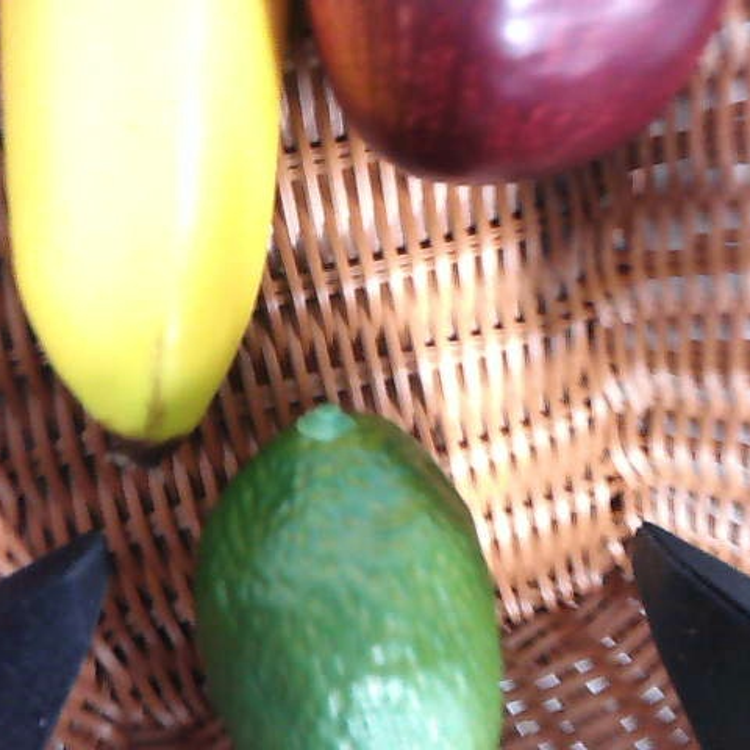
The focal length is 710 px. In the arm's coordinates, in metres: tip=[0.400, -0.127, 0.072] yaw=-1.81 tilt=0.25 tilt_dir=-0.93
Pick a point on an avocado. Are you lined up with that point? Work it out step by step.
Avocado: at (349, 591)
Spot straight below the gripper: (379, 546)
Error right in the picture ≈ -0.007 m
Error up in the picture ≈ -0.002 m
Picture right, in the arm's axes = (cos(yaw), sin(yaw)) = (cos(-1.81), sin(-1.81)) = (-0.237, -0.972)
Picture up, in the arm's axes = (-sin(yaw), cos(yaw)) = (0.972, -0.237)
Move = error right × picture right + error up × picture up = -0.007 × (-0.237, -0.972) + (-0.002) × (0.972, -0.237) = (0.000, 0.007) m
Target = tip + move = (0.400, -0.127) + (0.000, 0.007) = (0.400, -0.120) m
Length of the move = √(0.000² + 0.007²) = 0.007 m
Lined up (within 0.02 m)? 0.007 < 0.02, so yes
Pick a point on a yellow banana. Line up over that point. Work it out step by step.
Yellow banana: at (139, 202)
Spot straight below the gripper: (379, 546)
Error right in the picture ≈ -0.036 m
Error up in the picture ≈ 0.057 m
Picture right, in the arm's axes = (cos(yaw), sin(yaw)) = (cos(-1.81), sin(-1.81)) = (-0.237, -0.972)
Picture up, in the arm's axes = (-sin(yaw), cos(yaw)) = (0.972, -0.237)
Move = error right × picture right + error up × picture up = -0.036 × (-0.237, -0.972) + 0.057 × (0.972, -0.237) = (0.064, 0.021) m
Target = tip + move = (0.400, -0.127) + (0.064, 0.021) = (0.464, -0.106) m
Length of the move = √(0.064² + 0.021²) = 0.067 m
Lined up before the move (within 0.02 m)? 0.067 ≥ 0.02, so no
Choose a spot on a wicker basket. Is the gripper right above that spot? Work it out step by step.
Wicker basket: at (519, 407)
Spot straight below the gripper: (379, 546)
Error right in the picture ≈ 0.040 m
Error up in the picture ≈ 0.015 m
Picture right, in the arm's axes = (cos(yaw), sin(yaw)) = (cos(-1.81), sin(-1.81)) = (-0.237, -0.972)
Picture up, in the arm's axes = (-sin(yaw), cos(yaw)) = (0.972, -0.237)
Move = error right × picture right + error up × picture up = 0.040 × (-0.237, -0.972) + 0.015 × (0.972, -0.237) = (0.005, -0.042) m
Target = tip + move = (0.400, -0.127) + (0.005, -0.042) = (0.405, -0.169) m
Length of the move = √(0.005² + (-0.042)²) = 0.042 m
Lined up (within 0.02 m)? 0.042 ≥ 0.02, so no
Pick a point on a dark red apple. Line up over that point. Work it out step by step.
Dark red apple: at (513, 71)
Spot straight below the gripper: (379, 546)
Error right in the picture ≈ 0.016 m
Error up in the picture ≈ 0.074 m
Picture right, in the arm's axes = (cos(yaw), sin(yaw)) = (cos(-1.81), sin(-1.81)) = (-0.237, -0.972)
Picture up, in the arm's axes = (-sin(yaw), cos(yaw)) = (0.972, -0.237)
Move = error right × picture right + error up × picture up = 0.016 × (-0.237, -0.972) + 0.074 × (0.972, -0.237) = (0.068, -0.033) m
Target = tip + move = (0.400, -0.127) + (0.068, -0.033) = (0.468, -0.160) m
Length of the move = √(0.068² + (-0.033)²) = 0.076 m
Lined up before the move (within 0.02 m)? 0.076 ≥ 0.02, so no
